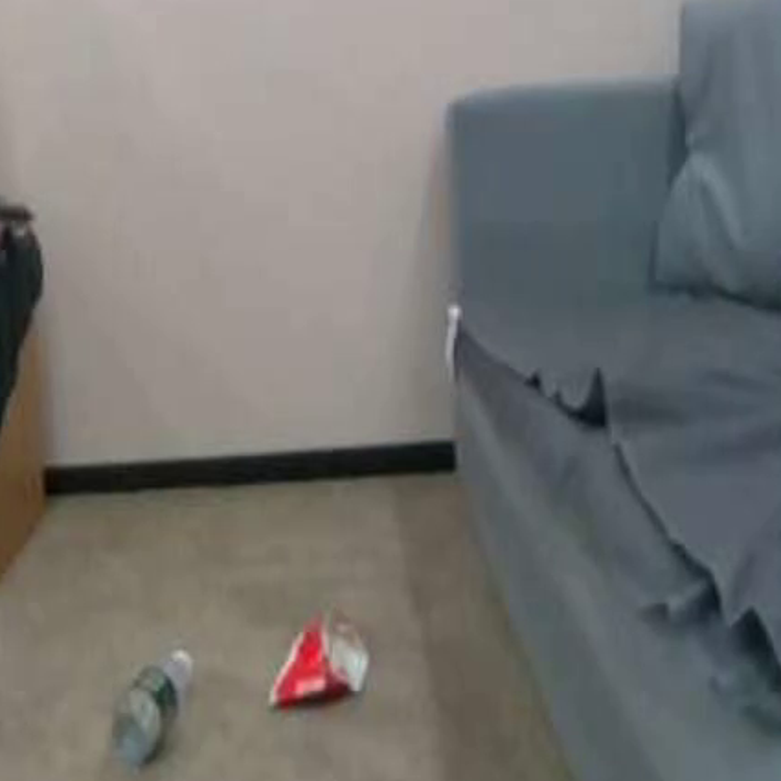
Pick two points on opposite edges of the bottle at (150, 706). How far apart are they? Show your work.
True span ≈ 14.8 cm
Opposite edges: (123, 762), (180, 648)
Apparent span = √((180 - 123)² + (762 - 648)²) = 127 px
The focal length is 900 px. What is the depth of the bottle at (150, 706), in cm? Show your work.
Distance from the camera = focal length · true span / apparent span = 900 · 14.8 / 127 = 104.9 cm
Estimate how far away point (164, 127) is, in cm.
181.2
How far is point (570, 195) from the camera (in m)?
1.661
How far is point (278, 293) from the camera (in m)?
1.828
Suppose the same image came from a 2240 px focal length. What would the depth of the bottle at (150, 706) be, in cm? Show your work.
Distance from the camera = focal length · true span / apparent span = 2240 · 14.8 / 127 = 261.0 cm
